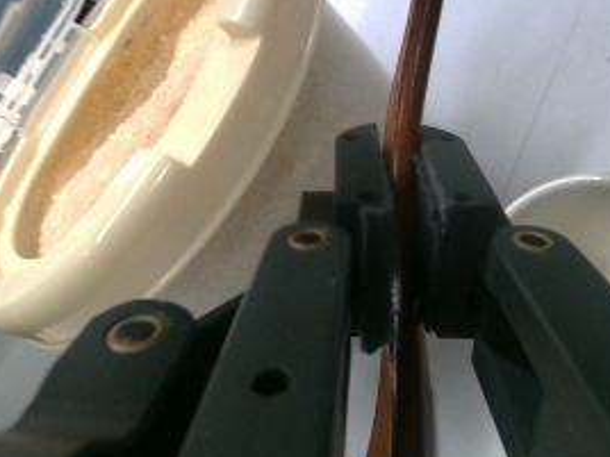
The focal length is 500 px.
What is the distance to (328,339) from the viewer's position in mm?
60

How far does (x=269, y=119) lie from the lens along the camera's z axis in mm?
143

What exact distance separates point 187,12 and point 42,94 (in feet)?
0.269

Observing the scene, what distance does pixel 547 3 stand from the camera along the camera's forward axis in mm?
259

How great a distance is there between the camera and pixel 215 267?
167 mm

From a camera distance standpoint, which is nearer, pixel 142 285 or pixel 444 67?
pixel 142 285

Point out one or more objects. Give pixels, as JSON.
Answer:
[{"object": "brown wooden spoon", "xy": [401, 112]}]

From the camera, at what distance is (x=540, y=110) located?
0.235 m

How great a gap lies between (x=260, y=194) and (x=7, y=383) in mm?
1836

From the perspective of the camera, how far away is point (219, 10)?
14.7 cm

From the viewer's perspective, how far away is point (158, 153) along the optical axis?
0.455ft

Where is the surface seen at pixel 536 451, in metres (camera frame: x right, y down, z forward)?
(0.031, 0.030, 0.064)

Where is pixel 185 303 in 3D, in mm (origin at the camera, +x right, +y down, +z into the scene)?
(-40, 25, 174)

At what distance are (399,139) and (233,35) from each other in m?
0.071

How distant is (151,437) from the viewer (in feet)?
0.182

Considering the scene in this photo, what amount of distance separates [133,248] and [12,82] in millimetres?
164

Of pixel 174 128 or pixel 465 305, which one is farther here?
pixel 174 128

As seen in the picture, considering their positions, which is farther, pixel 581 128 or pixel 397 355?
pixel 581 128
